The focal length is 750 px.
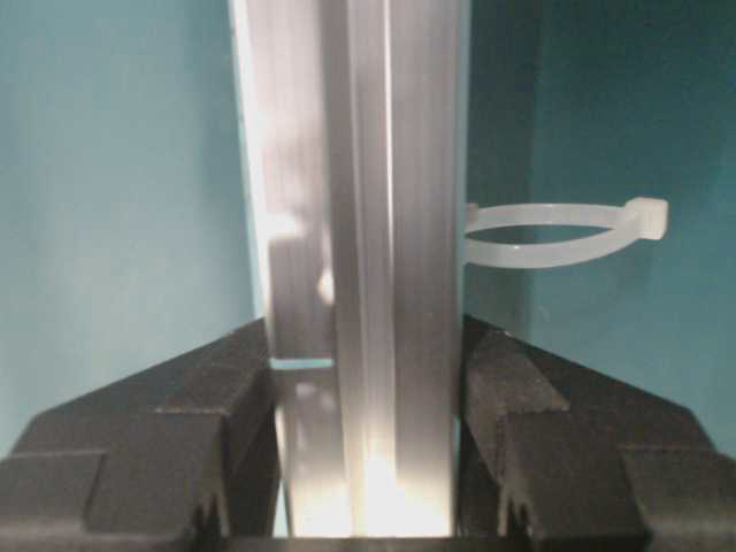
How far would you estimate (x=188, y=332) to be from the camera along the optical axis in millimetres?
209

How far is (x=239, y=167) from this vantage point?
7.36 inches

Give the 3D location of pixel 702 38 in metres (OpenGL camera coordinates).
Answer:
(0.078, 0.057, -0.171)

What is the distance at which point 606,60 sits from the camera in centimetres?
17.4

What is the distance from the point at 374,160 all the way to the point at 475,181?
88 mm

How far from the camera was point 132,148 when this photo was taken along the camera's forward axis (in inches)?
7.27

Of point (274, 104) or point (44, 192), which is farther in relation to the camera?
point (44, 192)

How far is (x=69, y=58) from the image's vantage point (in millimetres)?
174

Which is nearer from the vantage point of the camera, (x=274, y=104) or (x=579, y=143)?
(x=274, y=104)

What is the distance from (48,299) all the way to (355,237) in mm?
129

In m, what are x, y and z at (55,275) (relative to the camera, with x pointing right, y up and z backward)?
(-0.083, 0.003, -0.201)

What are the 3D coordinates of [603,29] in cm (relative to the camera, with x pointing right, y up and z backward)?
(5.5, 5.9, -17.1)

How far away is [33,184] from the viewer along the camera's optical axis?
18.9 centimetres

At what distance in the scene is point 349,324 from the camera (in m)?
0.111

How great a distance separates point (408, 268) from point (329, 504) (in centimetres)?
4.2

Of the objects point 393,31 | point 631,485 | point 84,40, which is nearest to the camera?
point 631,485

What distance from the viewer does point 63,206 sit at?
0.629ft

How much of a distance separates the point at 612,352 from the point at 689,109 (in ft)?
0.227

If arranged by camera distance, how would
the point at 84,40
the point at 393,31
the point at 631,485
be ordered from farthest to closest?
the point at 84,40, the point at 393,31, the point at 631,485

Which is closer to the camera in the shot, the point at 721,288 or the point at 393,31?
the point at 393,31

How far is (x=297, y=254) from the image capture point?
0.354ft

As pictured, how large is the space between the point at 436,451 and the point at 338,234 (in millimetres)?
38

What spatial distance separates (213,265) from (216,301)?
0.44 inches
